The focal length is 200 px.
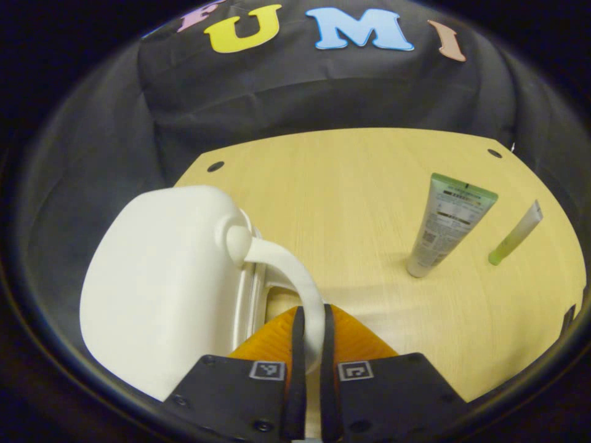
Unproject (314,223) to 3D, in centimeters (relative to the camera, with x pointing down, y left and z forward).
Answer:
(0.3, -3.6, 38.1)

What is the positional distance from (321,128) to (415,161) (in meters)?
0.494

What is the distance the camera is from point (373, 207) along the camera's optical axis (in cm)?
37.6

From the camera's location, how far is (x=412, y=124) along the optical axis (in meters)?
0.666

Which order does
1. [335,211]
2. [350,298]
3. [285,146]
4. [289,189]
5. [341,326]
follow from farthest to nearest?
[285,146]
[289,189]
[335,211]
[350,298]
[341,326]

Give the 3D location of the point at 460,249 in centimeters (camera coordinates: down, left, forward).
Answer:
(5.7, -29.9, 26.3)

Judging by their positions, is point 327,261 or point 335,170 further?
point 335,170

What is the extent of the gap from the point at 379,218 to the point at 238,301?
0.996 ft

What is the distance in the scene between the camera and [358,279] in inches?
11.06

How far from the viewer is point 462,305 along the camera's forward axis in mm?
197

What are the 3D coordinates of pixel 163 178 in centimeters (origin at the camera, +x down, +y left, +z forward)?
(-30.7, 84.3, 101.7)

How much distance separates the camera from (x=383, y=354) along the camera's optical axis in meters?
0.074

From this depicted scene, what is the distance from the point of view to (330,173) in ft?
1.569

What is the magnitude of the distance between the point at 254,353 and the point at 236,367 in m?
0.021

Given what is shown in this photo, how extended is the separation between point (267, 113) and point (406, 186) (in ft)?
2.337

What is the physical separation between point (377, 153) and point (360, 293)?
450 millimetres

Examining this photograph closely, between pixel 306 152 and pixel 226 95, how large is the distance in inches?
22.71

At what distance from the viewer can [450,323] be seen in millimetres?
185

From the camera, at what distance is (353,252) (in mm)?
317

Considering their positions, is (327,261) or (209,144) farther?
(209,144)

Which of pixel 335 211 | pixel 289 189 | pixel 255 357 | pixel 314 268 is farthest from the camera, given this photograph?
pixel 289 189

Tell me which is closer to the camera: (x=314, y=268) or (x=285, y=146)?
(x=314, y=268)

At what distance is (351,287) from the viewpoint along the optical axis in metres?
0.274
